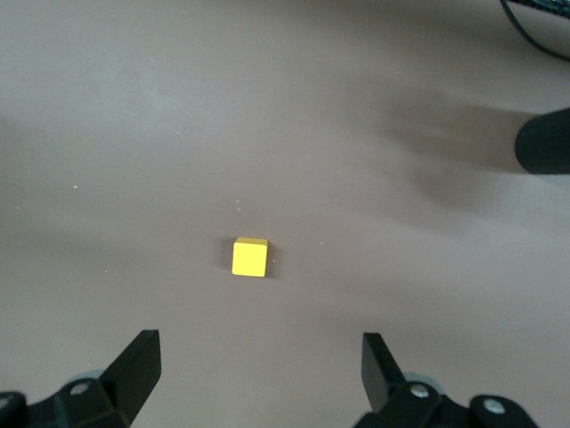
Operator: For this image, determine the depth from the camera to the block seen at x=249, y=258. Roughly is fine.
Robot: 520 millimetres
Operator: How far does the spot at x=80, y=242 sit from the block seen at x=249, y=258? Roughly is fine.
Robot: 292 millimetres
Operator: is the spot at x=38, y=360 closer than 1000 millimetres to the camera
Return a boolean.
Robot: True
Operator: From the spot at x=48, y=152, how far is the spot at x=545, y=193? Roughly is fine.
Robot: 811 millimetres
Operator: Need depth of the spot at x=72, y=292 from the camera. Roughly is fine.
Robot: 579 millimetres
